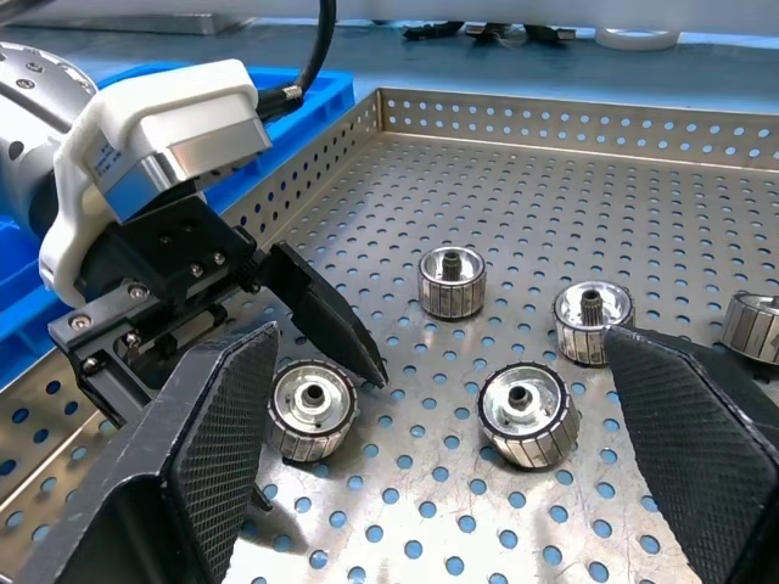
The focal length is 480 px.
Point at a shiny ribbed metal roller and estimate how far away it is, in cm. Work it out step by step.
Location: (312, 406)
Edges: (299, 461), (325, 363)
Span in the image = √((325 − 299)² + (461 − 363)²) = 101 px
Real span ≈ 4.1 cm
Depth = focal length × real span / span in the image = 480 × 4.1 / 101 = 19.5 cm
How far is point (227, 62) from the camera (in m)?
0.132
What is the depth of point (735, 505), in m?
0.064
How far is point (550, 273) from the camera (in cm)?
27.7
